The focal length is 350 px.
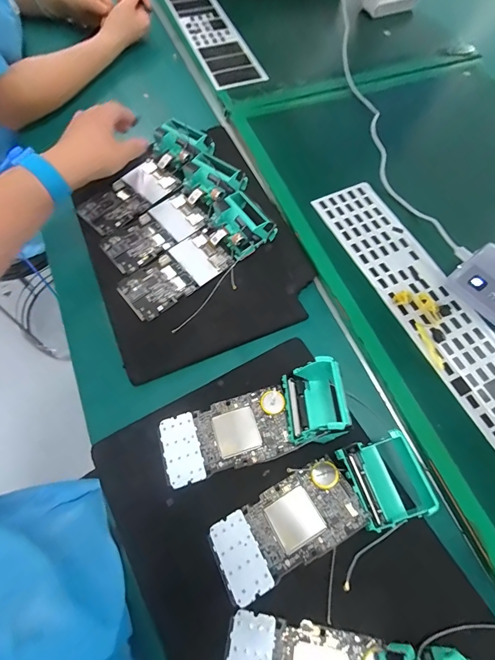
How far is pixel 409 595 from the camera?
32.2 cm

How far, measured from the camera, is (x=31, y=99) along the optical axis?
1.693ft

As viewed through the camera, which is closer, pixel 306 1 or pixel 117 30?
pixel 117 30

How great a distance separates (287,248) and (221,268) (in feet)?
0.296

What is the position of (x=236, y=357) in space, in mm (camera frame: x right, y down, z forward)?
(-13, 31, 391)

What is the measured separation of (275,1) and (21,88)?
52.4 centimetres

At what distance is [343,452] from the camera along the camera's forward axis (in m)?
0.324

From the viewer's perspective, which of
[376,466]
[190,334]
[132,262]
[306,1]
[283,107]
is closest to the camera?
[376,466]

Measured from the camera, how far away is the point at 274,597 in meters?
0.298

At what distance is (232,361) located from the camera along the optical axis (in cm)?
38.9

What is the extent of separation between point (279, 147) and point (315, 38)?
27.9cm

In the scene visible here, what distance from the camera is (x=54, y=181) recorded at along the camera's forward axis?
38.6 centimetres

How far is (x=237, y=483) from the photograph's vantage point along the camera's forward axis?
0.332 metres

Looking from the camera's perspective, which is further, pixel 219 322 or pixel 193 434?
pixel 219 322

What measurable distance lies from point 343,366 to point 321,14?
0.690m

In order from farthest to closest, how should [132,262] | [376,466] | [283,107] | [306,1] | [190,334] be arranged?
[306,1] → [283,107] → [132,262] → [190,334] → [376,466]

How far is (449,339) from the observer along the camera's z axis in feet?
1.291

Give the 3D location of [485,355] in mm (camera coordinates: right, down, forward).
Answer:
(262, 28, 387)

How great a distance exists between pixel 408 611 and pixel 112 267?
1.523 feet

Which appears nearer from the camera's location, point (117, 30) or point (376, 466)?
point (376, 466)

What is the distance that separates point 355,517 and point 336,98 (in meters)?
0.601

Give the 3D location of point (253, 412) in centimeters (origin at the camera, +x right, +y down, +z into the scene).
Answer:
(0.6, 8.3, 35.5)

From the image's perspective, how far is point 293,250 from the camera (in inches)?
17.75
